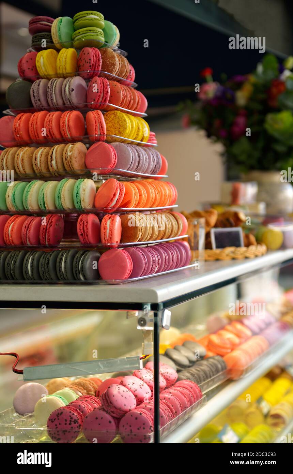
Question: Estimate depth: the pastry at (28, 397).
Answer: 106.0 cm

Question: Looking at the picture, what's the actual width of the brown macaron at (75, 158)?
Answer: 4.2 cm

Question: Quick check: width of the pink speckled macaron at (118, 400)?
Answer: 4.7 cm

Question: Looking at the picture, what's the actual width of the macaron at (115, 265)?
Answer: 4.5 cm

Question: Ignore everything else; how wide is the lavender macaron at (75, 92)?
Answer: 4.3 cm

